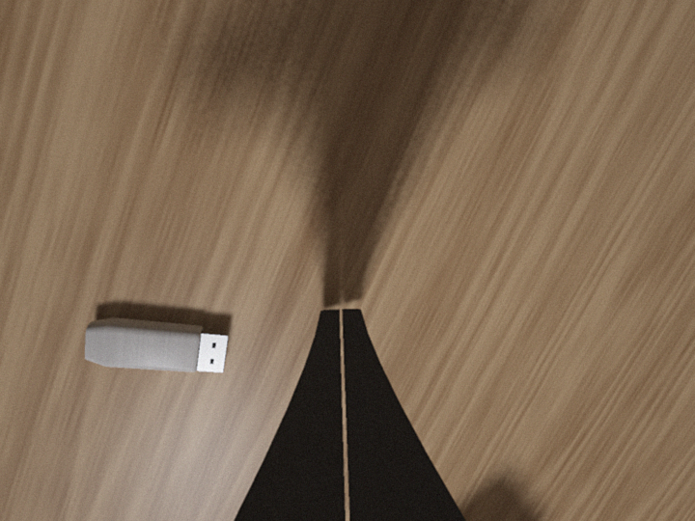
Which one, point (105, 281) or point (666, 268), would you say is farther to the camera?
point (666, 268)

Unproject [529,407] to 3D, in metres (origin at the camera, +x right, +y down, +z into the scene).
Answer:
(0.085, 0.069, 0.171)

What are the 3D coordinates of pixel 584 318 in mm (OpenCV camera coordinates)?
(105, 26, 163)

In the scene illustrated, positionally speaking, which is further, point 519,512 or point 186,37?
point 519,512

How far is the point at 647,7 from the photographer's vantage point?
0.131 m

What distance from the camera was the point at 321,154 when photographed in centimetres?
12.2

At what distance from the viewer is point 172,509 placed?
14.7 cm

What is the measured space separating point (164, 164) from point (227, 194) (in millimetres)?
20

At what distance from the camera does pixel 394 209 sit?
132 mm

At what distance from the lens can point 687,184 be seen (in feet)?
0.509

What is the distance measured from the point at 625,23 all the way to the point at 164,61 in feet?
0.514

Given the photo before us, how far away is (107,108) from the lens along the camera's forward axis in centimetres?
10.7

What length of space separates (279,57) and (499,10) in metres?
0.074

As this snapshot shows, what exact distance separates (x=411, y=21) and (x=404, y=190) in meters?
0.053

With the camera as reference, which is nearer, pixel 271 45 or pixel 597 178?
pixel 271 45

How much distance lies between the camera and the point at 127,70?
0.345 ft

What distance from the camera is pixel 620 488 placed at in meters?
0.200
